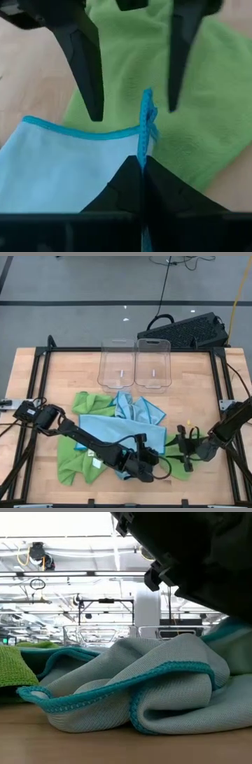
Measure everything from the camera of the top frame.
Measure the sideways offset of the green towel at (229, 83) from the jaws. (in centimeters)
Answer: Maybe 7.6 centimeters right.
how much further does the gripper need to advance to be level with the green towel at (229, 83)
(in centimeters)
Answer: That'd be 8.1 centimeters.
